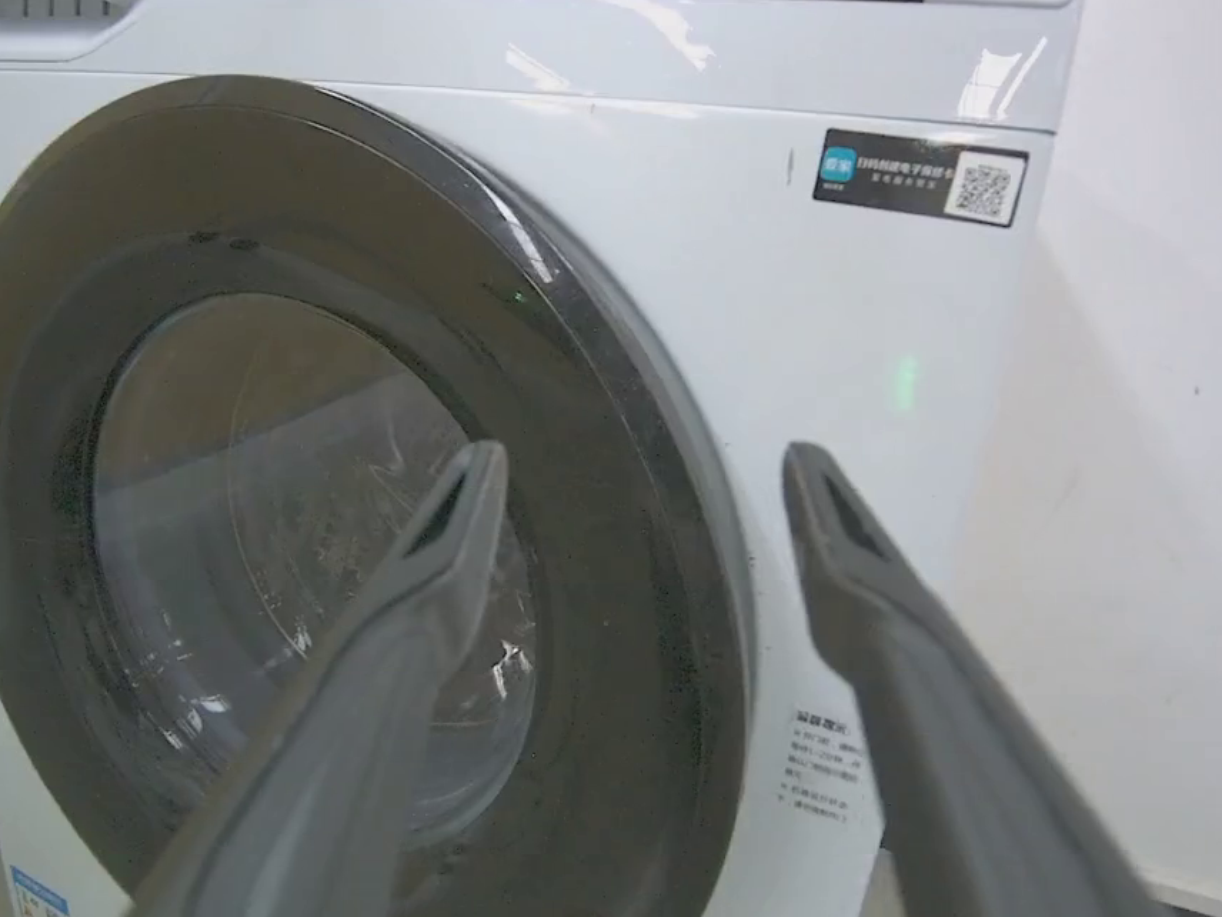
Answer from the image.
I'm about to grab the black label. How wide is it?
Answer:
About 2.4 centimetres.
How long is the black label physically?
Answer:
About 6.5 centimetres.
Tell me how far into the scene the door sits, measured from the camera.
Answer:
About 42.4 centimetres.
